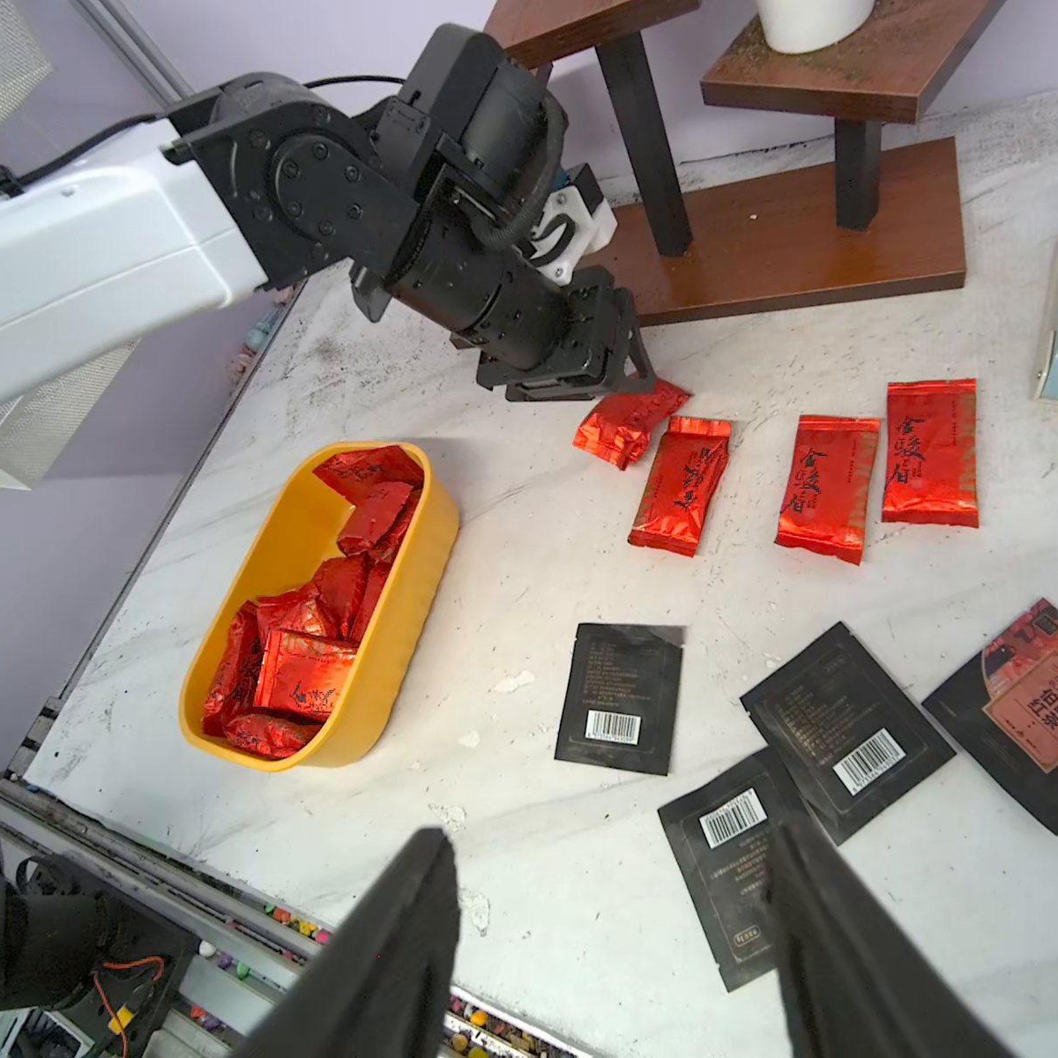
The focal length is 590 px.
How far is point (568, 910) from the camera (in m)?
0.350
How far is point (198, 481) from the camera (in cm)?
69.3
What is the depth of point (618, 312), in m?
0.376
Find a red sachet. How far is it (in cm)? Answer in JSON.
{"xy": [825, 501], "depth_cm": 39.5}
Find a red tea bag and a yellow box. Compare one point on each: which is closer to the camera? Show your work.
Red tea bag: pixel (690, 460), depth: about 44.5 cm
Yellow box: pixel (309, 516), depth: about 53.7 cm
Comparison: 44.5 < 53.7
Closer: red tea bag
